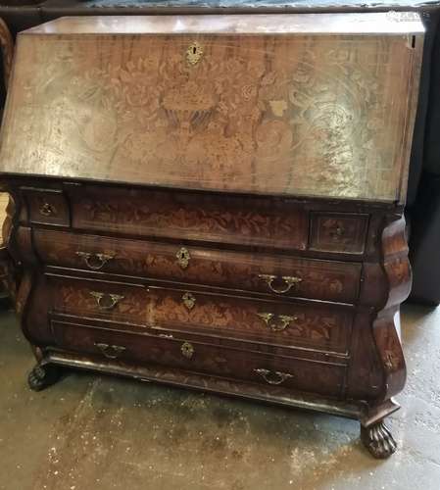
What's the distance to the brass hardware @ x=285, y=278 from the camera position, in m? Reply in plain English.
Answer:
Its depth is about 1.96 m.
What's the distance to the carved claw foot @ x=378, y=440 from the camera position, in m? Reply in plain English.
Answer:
Its depth is about 2.14 m.
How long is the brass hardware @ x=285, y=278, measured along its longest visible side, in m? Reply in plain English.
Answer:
My estimate is 0.10 m.
